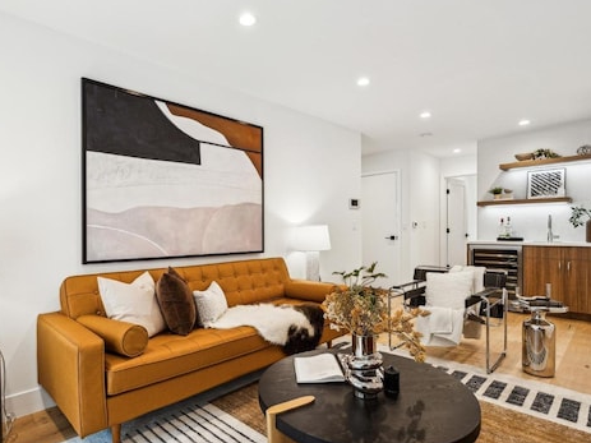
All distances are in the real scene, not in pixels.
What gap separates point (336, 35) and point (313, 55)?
0.34 m

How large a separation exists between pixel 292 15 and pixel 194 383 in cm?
238

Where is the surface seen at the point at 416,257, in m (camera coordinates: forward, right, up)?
(6.60, 2.09, -0.64)

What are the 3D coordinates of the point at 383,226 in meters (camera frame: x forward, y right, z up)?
(6.67, 1.53, -0.10)

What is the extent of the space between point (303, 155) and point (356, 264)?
179cm

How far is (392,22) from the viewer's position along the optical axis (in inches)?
100

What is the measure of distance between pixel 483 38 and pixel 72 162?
3.06 metres

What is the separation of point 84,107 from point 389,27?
7.15 ft

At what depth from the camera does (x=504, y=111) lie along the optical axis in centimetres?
460

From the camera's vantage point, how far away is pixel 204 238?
3264 millimetres

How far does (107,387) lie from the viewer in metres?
1.79

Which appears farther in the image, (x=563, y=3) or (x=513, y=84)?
(x=513, y=84)

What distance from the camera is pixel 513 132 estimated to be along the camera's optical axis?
18.4 feet

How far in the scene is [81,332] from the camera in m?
1.92

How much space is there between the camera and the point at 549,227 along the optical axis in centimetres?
543

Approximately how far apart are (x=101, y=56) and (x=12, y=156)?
98cm

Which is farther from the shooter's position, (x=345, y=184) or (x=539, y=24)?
(x=345, y=184)

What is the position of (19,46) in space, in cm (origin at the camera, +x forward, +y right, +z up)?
(230, -178, 112)

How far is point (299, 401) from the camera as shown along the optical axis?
1.50 m

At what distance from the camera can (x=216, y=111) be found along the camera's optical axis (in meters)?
3.46

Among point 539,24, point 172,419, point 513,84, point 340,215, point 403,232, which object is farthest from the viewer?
point 403,232

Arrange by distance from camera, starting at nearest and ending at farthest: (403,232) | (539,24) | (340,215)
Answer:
(539,24)
(340,215)
(403,232)

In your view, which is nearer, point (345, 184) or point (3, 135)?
point (3, 135)
